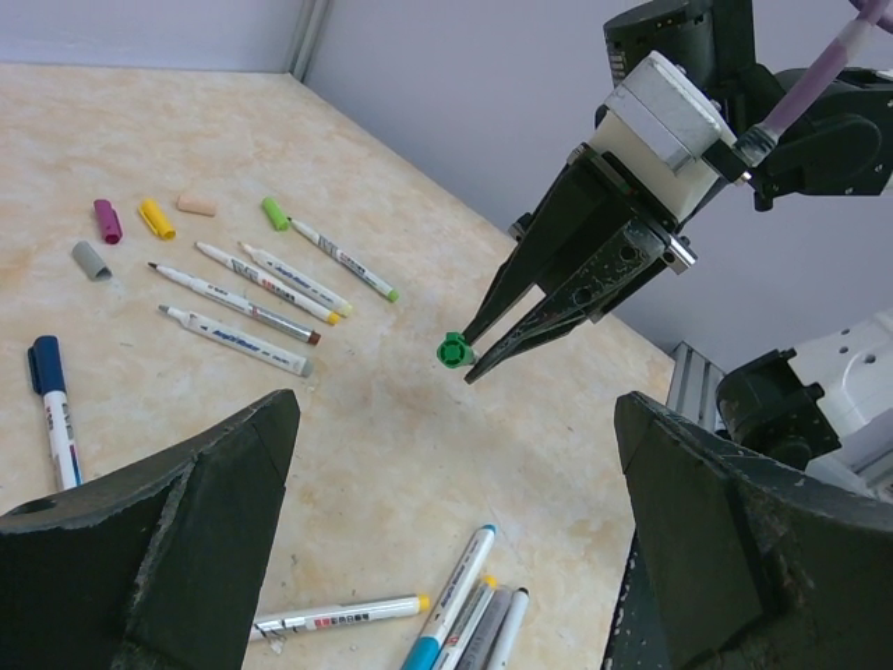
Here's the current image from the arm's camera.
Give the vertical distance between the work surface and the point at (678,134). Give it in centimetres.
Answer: About 27.0 centimeters.
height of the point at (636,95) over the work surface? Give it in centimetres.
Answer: About 27.2 centimeters.
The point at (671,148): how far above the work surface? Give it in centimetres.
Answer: About 26.5 centimeters.
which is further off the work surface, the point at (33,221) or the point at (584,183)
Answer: The point at (584,183).
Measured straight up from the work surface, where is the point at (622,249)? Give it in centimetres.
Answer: About 21.4 centimeters.
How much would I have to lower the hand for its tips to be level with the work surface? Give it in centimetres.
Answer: About 19.5 centimeters.
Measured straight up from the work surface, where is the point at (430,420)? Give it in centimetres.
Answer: About 0.0 centimeters.
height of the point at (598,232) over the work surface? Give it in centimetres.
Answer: About 21.0 centimeters.
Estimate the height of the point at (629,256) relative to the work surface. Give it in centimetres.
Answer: About 21.4 centimeters.
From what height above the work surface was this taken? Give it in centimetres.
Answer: About 29.1 centimeters.
